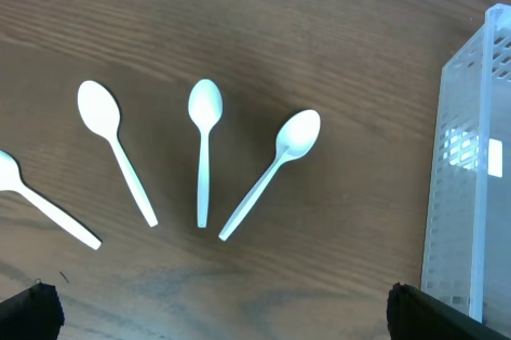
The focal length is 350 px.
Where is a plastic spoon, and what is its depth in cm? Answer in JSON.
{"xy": [98, 107], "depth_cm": 36.5}
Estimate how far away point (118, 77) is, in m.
0.39
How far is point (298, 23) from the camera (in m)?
0.43
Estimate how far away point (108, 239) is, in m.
0.34
